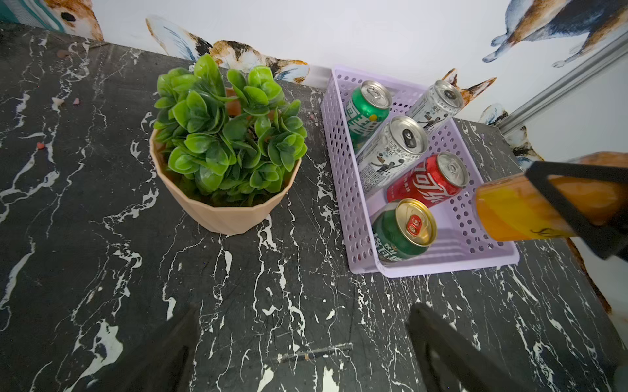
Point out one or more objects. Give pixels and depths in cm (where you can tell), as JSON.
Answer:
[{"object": "desk", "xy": [101, 237], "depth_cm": 25.0}, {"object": "orange can", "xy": [509, 210]}]

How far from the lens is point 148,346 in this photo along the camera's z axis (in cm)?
6.9

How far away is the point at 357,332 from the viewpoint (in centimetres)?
29.0

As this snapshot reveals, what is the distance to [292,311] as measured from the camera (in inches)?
10.89

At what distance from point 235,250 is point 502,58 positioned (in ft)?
2.196

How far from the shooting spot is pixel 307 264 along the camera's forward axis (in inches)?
12.15

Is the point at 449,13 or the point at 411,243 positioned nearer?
the point at 411,243

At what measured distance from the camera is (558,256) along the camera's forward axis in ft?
1.591

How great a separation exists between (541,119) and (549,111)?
24 millimetres

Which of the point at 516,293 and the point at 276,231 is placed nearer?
the point at 276,231

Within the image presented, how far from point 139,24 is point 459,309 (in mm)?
687

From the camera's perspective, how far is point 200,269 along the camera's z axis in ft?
0.873

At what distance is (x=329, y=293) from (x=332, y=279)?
1.8 centimetres

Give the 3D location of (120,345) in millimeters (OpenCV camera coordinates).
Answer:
(-185, 143, 217)

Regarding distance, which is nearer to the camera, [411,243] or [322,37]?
[411,243]

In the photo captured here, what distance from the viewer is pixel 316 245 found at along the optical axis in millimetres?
325

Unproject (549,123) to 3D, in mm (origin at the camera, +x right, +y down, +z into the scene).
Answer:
(682, -178, 617)

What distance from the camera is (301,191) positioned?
0.356 m
